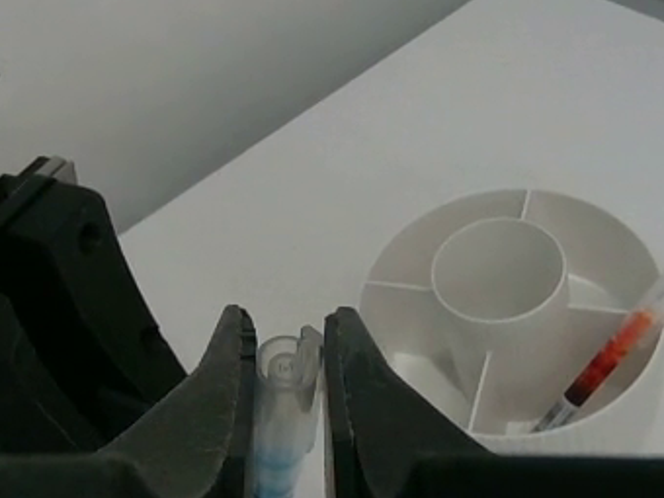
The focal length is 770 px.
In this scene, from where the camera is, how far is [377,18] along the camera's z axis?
0.776 m

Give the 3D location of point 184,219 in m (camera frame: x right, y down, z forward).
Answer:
(-0.120, -0.024, 0.622)

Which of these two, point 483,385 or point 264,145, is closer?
point 483,385

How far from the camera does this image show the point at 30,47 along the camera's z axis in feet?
1.968

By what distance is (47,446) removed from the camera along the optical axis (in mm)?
158

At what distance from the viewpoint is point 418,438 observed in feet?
0.283

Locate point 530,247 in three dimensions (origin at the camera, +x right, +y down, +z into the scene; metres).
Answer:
(0.096, -0.001, 0.376)

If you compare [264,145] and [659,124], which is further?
[264,145]

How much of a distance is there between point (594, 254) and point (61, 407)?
0.316 m

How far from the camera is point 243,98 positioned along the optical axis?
0.738 meters

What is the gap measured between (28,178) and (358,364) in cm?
10.4

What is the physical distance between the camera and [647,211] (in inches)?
19.79

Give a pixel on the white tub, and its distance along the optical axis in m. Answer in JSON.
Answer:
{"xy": [528, 200], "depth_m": 0.411}

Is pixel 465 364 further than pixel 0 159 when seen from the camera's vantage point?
No

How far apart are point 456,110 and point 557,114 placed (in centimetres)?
7.9

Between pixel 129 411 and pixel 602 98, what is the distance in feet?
1.628

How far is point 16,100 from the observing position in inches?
24.25

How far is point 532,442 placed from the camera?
33.1cm
